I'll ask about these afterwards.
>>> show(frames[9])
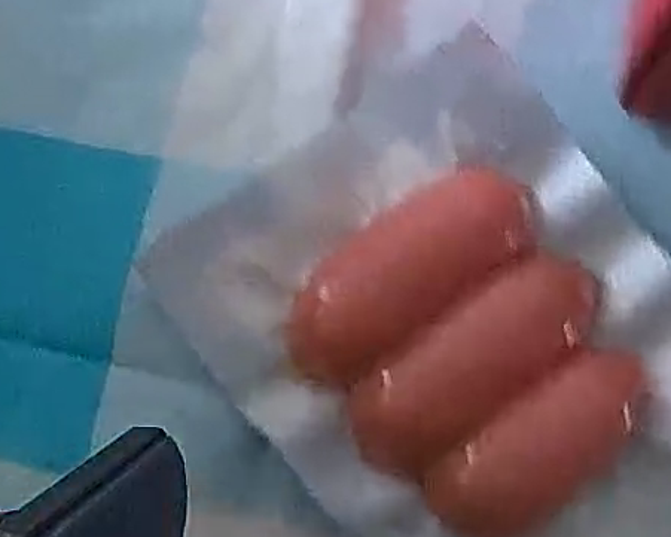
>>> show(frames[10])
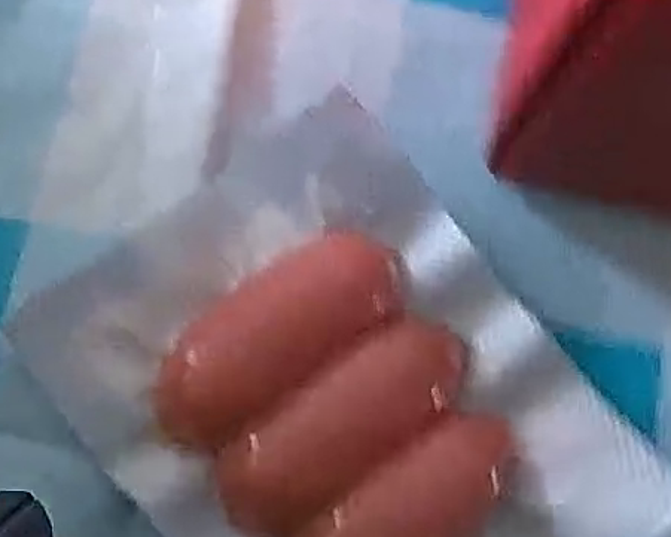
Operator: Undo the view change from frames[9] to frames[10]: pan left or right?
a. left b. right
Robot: a
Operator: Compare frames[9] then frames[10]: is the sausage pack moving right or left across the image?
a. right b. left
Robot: b
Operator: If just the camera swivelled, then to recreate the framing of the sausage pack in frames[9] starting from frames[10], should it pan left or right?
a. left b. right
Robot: a
